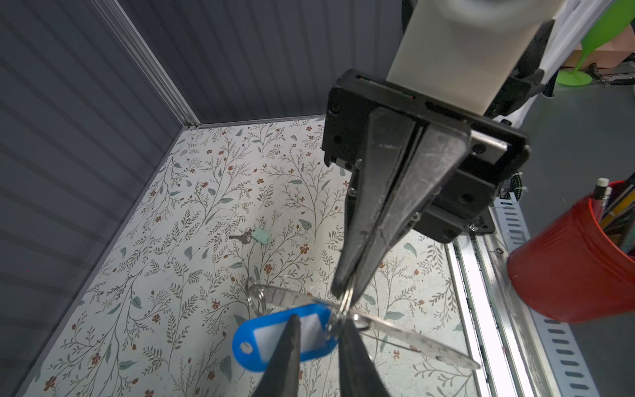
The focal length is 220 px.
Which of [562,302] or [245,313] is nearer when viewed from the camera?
[562,302]

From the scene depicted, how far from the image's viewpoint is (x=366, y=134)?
105mm

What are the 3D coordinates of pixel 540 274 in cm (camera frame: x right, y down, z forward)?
(28.7, 9.2, 28.7)

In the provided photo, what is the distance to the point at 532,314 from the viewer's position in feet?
1.028

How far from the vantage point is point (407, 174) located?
0.304ft

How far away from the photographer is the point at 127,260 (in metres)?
0.482

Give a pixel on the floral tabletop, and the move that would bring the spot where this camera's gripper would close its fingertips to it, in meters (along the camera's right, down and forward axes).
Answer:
(171, 274), offset (-0.293, 0.092, 0.353)

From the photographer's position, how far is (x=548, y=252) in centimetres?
27.4

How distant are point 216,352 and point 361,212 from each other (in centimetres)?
39.2

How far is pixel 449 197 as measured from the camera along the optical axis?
0.129 meters

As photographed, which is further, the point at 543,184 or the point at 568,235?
the point at 543,184

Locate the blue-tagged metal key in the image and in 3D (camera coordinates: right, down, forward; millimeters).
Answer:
[267, 339], at (-21, 54, 92)

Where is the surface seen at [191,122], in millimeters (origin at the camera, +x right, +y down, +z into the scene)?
(-439, -248, 775)

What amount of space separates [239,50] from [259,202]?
0.389m

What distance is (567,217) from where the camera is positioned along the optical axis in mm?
254

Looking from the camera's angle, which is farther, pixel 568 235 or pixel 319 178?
pixel 319 178

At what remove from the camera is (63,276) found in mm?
461

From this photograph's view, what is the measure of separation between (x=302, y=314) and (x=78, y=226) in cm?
64.8

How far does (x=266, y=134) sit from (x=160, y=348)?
1.636ft
